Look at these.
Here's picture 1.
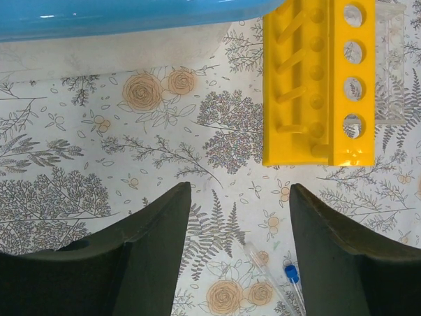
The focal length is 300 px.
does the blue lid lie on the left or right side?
left
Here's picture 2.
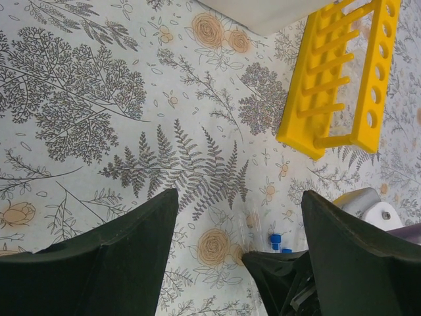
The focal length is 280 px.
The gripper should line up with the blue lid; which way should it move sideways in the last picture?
right
